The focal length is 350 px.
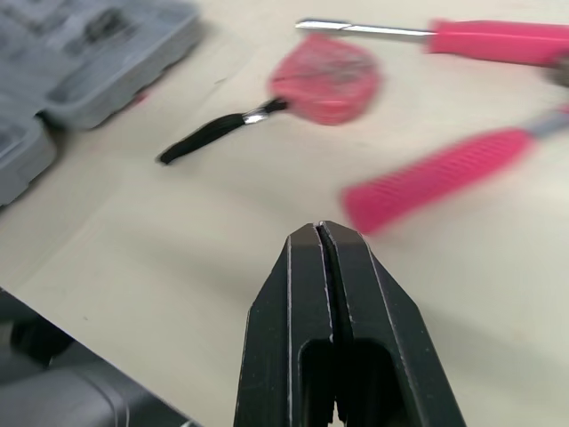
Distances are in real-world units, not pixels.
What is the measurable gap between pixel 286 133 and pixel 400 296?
0.151 metres

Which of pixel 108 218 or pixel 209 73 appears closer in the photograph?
pixel 108 218

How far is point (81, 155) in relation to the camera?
0.661ft

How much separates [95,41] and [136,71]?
62mm

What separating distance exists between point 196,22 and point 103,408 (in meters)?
0.310

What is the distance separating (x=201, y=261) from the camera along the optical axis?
0.159 metres

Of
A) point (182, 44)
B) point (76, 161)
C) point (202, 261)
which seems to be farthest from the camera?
point (182, 44)

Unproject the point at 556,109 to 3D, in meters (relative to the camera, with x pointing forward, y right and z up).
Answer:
(0.193, 0.153, 0.060)

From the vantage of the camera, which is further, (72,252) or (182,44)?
(182,44)

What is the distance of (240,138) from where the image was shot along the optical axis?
20.1 cm

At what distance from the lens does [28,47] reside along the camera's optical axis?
0.809 ft

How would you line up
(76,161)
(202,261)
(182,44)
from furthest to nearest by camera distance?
1. (182,44)
2. (76,161)
3. (202,261)

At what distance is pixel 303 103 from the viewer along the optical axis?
20.0 cm

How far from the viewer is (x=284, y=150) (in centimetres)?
19.3

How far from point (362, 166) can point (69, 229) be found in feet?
0.500

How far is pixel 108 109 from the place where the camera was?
8.29 inches

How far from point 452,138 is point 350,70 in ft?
0.239

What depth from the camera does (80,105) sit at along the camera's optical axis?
19.9 centimetres

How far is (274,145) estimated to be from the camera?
19.6cm

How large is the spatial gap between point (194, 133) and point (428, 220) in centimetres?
13.4

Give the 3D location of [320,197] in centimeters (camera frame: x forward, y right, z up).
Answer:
(17.4, 1.8, 0.9)

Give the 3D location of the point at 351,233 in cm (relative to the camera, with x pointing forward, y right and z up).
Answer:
(8.1, 1.6, -0.4)

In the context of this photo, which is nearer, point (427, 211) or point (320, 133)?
point (427, 211)
